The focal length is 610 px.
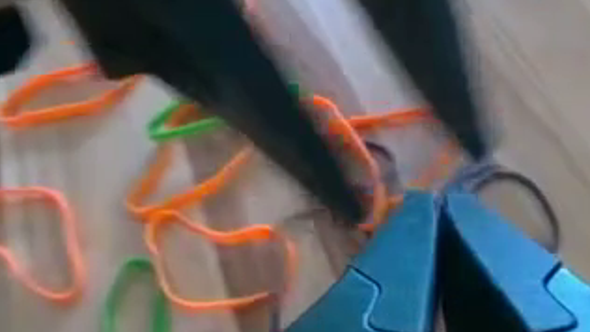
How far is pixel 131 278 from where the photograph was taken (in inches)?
10.90

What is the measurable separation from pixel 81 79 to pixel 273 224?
0.472 ft

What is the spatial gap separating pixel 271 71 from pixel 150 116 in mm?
210

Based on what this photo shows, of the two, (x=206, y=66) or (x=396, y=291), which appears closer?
(x=396, y=291)

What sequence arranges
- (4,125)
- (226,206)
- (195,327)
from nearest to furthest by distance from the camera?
1. (195,327)
2. (226,206)
3. (4,125)

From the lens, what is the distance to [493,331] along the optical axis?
0.226 feet

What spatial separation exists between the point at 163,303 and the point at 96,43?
15.4 cm

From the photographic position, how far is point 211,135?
0.306 meters

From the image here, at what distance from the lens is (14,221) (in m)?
0.304

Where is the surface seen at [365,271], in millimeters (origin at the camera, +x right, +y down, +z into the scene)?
(9, 12, 73)

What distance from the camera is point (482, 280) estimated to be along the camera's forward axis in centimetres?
7.2

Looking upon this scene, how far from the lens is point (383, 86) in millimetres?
301

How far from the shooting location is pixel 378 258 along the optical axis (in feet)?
0.251

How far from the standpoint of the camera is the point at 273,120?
120mm

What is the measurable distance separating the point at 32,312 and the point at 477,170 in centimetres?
20.0

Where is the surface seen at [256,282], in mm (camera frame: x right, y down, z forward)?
(-15, 48, 264)

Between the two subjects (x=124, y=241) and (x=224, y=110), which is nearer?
(x=224, y=110)

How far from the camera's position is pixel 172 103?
1.054 ft

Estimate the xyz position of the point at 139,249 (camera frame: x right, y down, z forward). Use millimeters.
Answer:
(-67, 36, 283)

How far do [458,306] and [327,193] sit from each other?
0.042 metres

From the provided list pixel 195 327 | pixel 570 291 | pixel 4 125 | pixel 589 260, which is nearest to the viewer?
pixel 570 291

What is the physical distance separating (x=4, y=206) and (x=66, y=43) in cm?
10.1

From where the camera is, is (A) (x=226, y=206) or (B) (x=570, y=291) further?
(A) (x=226, y=206)
